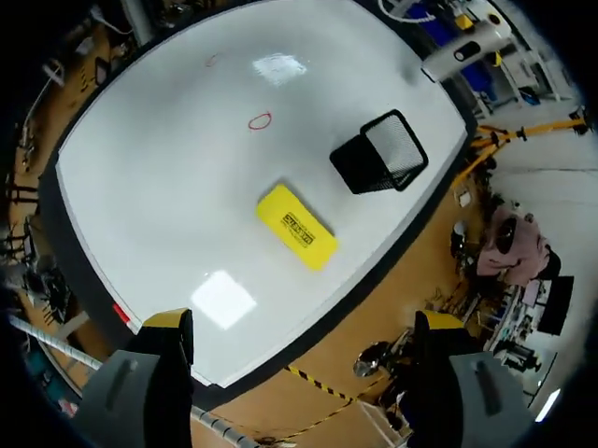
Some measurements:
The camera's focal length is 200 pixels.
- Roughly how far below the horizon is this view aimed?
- 77°.
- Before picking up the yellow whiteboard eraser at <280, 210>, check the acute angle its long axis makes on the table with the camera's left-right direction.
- 46°.
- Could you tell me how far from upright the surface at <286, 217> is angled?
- 86°.
